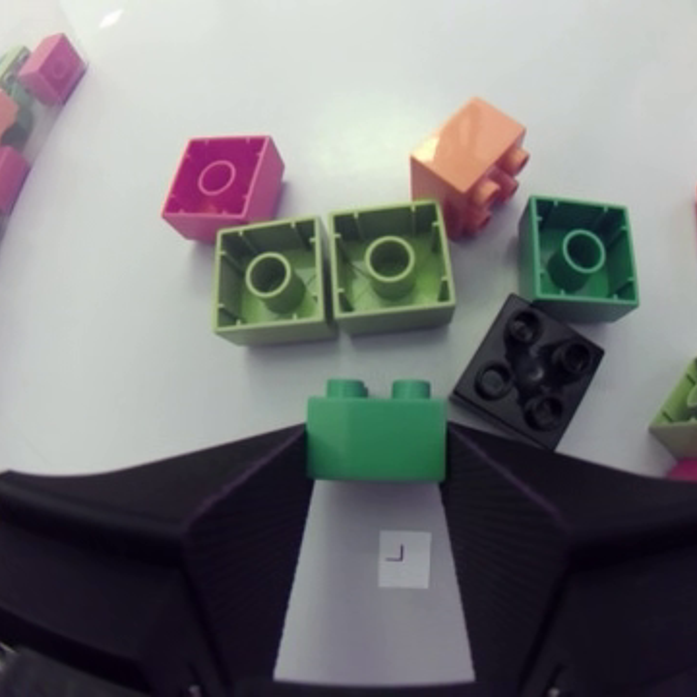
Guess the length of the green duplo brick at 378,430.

Somewhere around 0.031 meters.

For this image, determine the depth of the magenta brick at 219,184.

0.137 meters from the camera.

